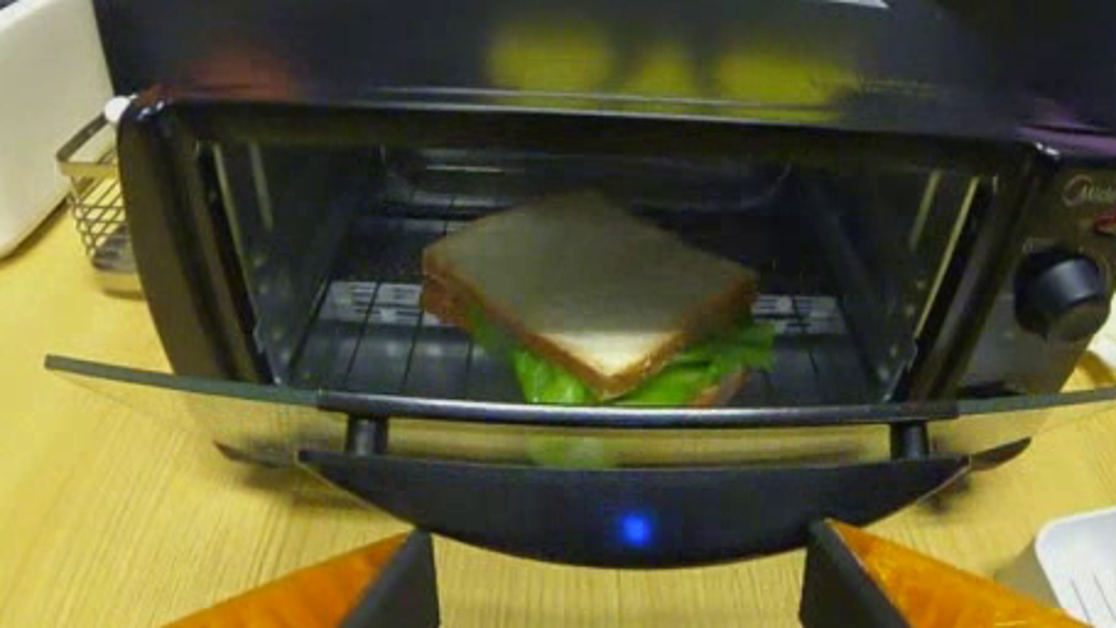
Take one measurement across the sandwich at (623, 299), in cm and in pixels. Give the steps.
Physical span: about 12.7 cm
Endpoints: (423, 299), (751, 299)
Span in pixels = 751 - 423 = 328 px
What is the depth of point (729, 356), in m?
0.276
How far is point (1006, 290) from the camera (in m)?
0.228
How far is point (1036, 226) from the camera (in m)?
0.214
